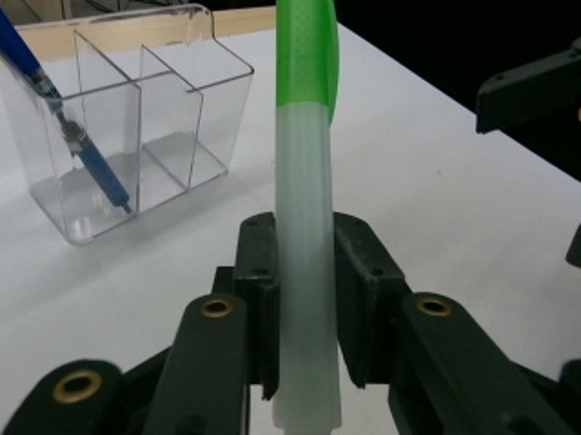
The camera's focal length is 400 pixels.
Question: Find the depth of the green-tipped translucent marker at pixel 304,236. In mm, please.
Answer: Approx. 90 mm.

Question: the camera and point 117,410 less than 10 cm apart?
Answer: Yes.

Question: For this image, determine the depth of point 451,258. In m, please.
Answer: Approx. 0.311 m.

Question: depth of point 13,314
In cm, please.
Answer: Approx. 19.0 cm.

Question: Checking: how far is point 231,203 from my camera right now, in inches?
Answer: Approx. 11.1 in.

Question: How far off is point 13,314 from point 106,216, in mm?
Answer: Approx. 70 mm.

